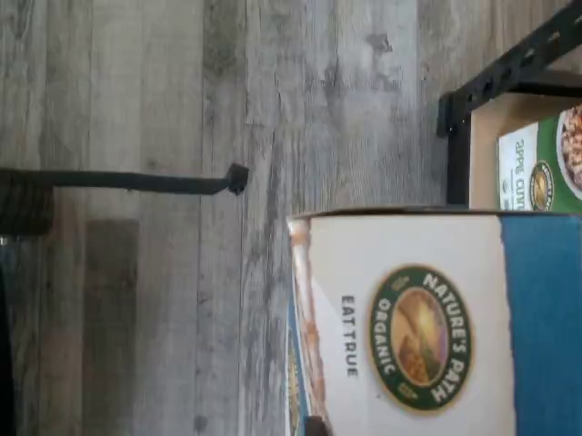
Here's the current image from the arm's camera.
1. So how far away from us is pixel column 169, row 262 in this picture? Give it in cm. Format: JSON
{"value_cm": 60.6}
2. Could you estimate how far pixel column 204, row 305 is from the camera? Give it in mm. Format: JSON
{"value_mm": 605}
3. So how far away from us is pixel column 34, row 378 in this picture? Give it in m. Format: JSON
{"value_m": 0.589}
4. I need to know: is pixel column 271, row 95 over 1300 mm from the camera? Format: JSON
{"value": false}
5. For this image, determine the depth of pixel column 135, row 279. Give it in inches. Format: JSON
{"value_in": 23.7}
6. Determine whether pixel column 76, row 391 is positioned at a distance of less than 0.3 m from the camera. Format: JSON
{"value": false}
